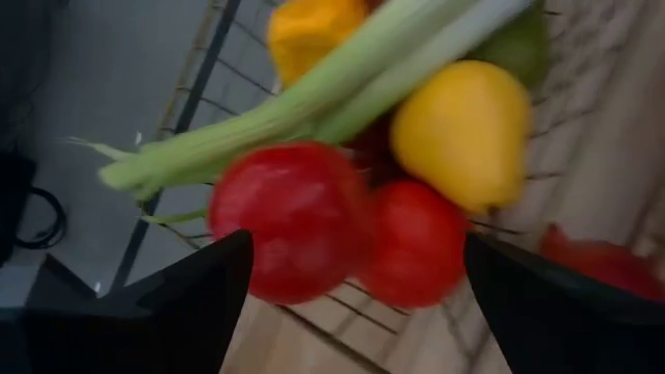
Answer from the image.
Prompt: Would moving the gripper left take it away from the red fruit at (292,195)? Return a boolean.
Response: false

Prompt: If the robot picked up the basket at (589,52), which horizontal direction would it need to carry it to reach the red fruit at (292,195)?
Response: left

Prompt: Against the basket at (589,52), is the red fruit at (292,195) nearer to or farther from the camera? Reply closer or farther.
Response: closer

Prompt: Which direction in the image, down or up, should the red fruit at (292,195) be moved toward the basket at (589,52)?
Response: up

